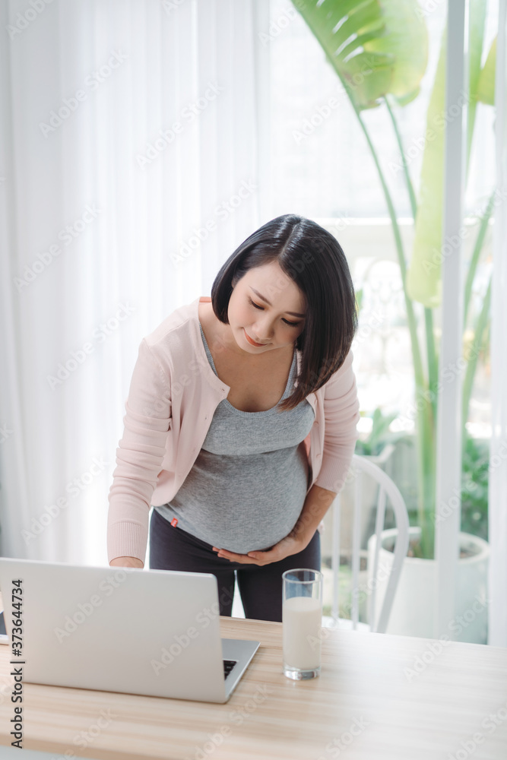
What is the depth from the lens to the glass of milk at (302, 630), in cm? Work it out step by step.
Edge pixels: (302, 569), (302, 679)
Real span across the view ≈ 15.8 cm
Span in pixels = 679 - 569 = 110 px
Focal length ≈ 640 px
Distance from the camera = focal length × real span / span in pixels = 640 × 15.8 / 110 = 91.9 cm
